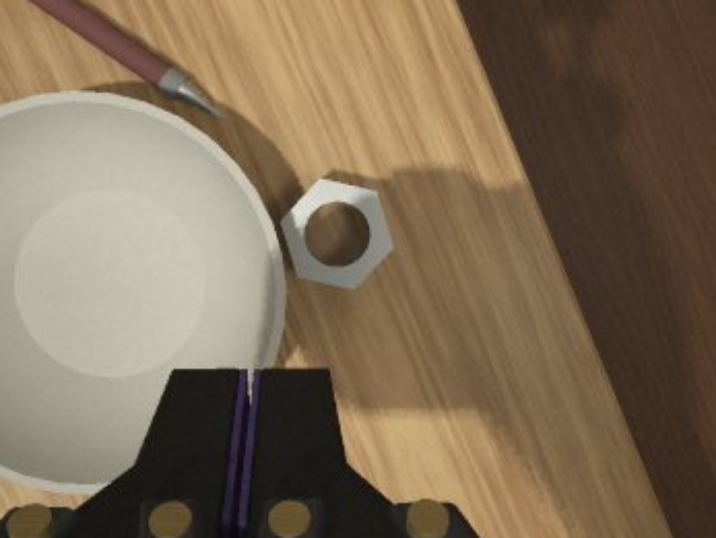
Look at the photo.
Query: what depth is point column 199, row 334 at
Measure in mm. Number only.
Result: 264
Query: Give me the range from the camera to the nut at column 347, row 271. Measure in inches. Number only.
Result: 10.0
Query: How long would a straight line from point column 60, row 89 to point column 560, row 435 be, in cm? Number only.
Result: 20.6
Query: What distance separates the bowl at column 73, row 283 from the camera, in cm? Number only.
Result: 26.2
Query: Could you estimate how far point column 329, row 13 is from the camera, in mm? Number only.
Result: 262
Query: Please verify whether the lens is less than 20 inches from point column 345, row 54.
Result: yes
